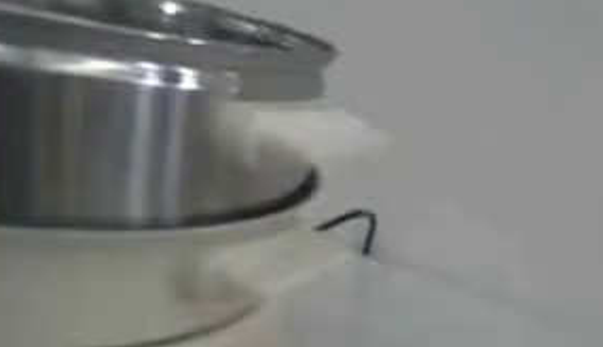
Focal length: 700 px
the spot at <229, 312> depth ... 32.1 centimeters
nearest pick (the spot at <326, 3>, the spot at <187, 75>) ... The spot at <187, 75>
the spot at <70, 159> z-depth ... 25.9 centimeters
distance camera to the spot at <551, 244> ... 60.9 centimeters
farther of the spot at <521, 111> and the spot at <204, 276> ... The spot at <521, 111>
dist the spot at <551, 244> to the spot at <326, 3> ... 31.4 centimeters
